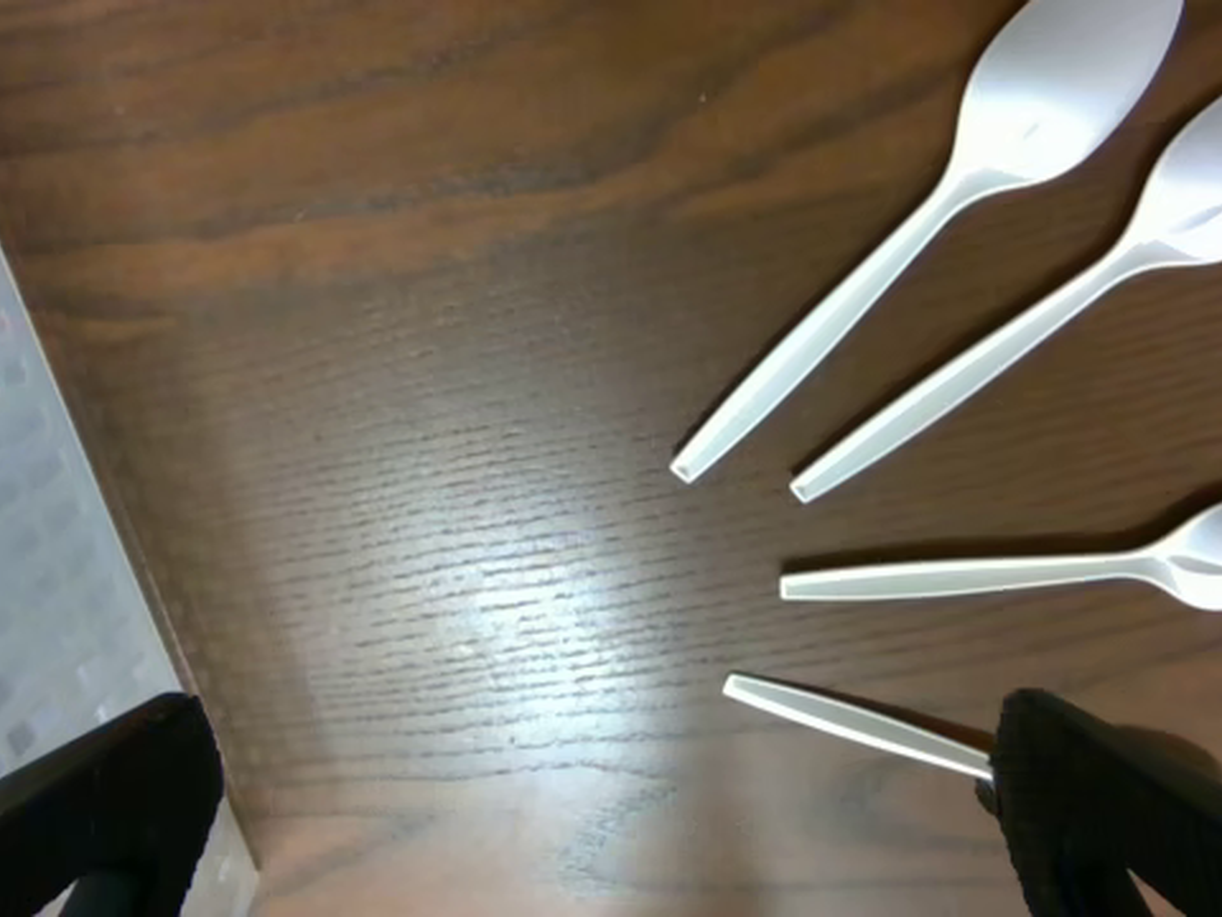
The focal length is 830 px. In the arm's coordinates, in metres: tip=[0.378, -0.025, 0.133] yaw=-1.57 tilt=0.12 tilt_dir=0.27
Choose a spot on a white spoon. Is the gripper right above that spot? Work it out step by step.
White spoon: pixel (1067, 64)
Going straight down, the gripper lands at: (607, 419)
Error right in the image: about 0.108 m
Error up in the image: about 0.090 m
Image right, in the arm's axes = (cos(yaw), sin(yaw)) = (cos(-1.57), sin(-1.57)) = (0.001, -1.000)
Image up, in the arm's axes = (-sin(yaw), cos(yaw)) = (1.000, 0.001)
Move = error right * image right + error up * image up = 0.108 * (0.001, -1.000) + 0.090 * (1.000, 0.001) = (0.090, -0.108) m
New position = tip + move = (0.378, -0.025) + (0.090, -0.108) = (0.468, -0.133) m
Length of the move = sqrt(0.090^2 + (-0.108)^2) = 0.141 m
Lined up (within 0.02 m)? 0.141 >= 0.02, so no
